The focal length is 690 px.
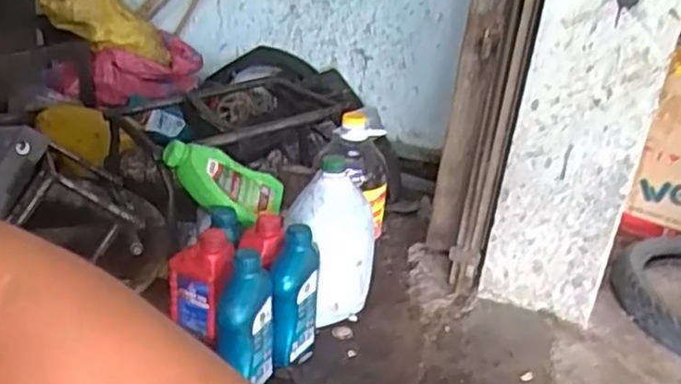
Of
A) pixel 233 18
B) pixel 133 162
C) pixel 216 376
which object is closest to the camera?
pixel 216 376

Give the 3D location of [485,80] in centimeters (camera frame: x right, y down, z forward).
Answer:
(27.0, -20.8, 130.4)

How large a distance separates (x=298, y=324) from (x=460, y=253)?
15.51 inches

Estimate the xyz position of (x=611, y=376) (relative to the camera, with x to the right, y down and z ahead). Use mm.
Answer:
(475, 324, 1224)

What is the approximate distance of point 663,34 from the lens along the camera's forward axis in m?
1.119

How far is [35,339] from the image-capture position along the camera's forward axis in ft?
0.874

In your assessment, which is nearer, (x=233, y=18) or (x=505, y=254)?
(x=505, y=254)

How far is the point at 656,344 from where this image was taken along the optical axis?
133.3 centimetres

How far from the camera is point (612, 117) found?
3.917ft

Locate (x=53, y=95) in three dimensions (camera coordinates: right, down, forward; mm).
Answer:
(-752, -252, 1777)

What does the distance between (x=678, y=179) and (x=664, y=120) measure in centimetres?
14.4

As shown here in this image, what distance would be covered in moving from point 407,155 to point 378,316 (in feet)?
2.261

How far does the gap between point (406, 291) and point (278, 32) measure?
3.066ft

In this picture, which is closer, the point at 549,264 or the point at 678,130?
the point at 549,264

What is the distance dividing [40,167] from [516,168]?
841 millimetres

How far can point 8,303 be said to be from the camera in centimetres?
26.5

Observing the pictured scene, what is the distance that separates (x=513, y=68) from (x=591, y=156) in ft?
0.675

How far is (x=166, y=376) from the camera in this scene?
0.288m

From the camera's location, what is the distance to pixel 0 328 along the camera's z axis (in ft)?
0.861

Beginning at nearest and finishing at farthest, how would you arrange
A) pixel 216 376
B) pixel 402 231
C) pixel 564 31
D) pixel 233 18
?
pixel 216 376 < pixel 564 31 < pixel 402 231 < pixel 233 18

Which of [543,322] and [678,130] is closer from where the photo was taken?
[543,322]

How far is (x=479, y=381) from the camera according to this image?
1137 millimetres

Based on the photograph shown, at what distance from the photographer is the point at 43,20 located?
6.275 feet
